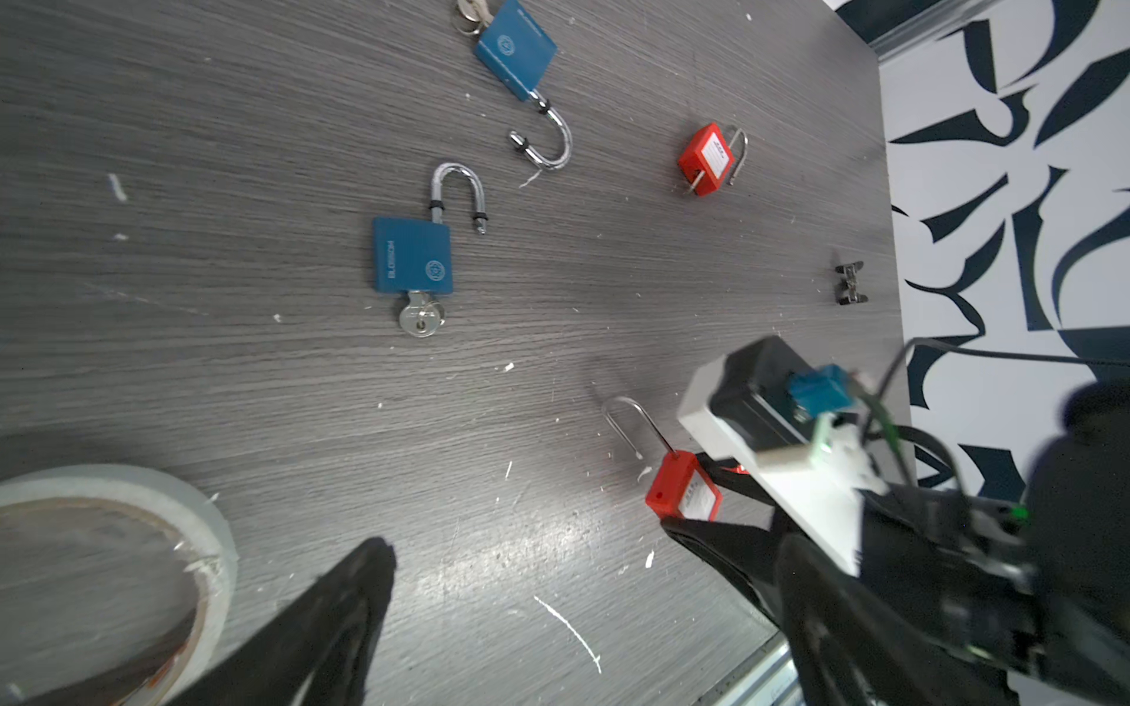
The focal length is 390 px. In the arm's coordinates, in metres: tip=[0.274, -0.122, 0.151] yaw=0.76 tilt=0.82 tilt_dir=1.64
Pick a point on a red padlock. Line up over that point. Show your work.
Red padlock: pixel (684, 493)
Where the gripper would land: (425, 471)
Error right in the picture ~ 0.140 m
Error up in the picture ~ -0.020 m
Picture right, in the arm's axes = (cos(yaw), sin(yaw)) = (cos(0.76), sin(0.76)) = (0.725, 0.689)
Picture up, in the arm's axes = (-sin(yaw), cos(yaw)) = (-0.689, 0.725)
Move = error right * picture right + error up * picture up = 0.140 * (0.725, 0.689) + (-0.020) * (-0.689, 0.725) = (0.115, 0.082) m
New position = tip + move = (0.274, -0.122) + (0.115, 0.082) = (0.389, -0.040) m
Distance to move = sqrt(0.115**2 + 0.082**2) = 0.141 m
Lined up before moving (within 0.02 m)? 0.141 >= 0.02, so no
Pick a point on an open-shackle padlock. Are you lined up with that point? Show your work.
Open-shackle padlock: pixel (515, 47)
Where the gripper would land: (425, 471)
Error right in the picture ~ 0.037 m
Error up in the picture ~ 0.233 m
Picture right, in the arm's axes = (cos(yaw), sin(yaw)) = (cos(0.76), sin(0.76)) = (0.725, 0.689)
Picture up, in the arm's axes = (-sin(yaw), cos(yaw)) = (-0.689, 0.725)
Move = error right * picture right + error up * picture up = 0.037 * (0.725, 0.689) + 0.233 * (-0.689, 0.725) = (-0.134, 0.194) m
New position = tip + move = (0.274, -0.122) + (-0.134, 0.194) = (0.140, 0.072) m
Distance to move = sqrt((-0.134)**2 + 0.194**2) = 0.236 m
Lined up (within 0.02 m)? 0.236 >= 0.02, so no
